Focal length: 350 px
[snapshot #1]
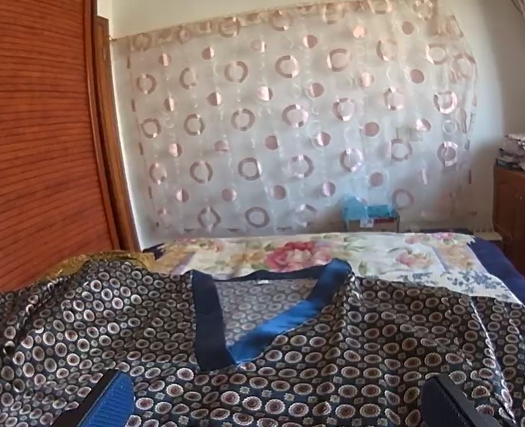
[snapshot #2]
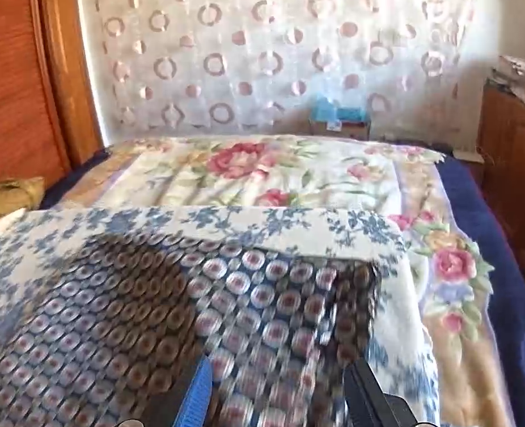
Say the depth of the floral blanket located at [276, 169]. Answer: approx. 3.8 feet
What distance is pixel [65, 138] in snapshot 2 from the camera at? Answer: approx. 4.2 feet
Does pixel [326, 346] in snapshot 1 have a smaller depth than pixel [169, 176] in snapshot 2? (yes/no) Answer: yes
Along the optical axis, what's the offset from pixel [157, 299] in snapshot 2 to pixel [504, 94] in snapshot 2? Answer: approx. 3.9 feet
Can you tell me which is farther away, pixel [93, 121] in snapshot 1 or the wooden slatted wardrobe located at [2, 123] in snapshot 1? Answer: pixel [93, 121] in snapshot 1
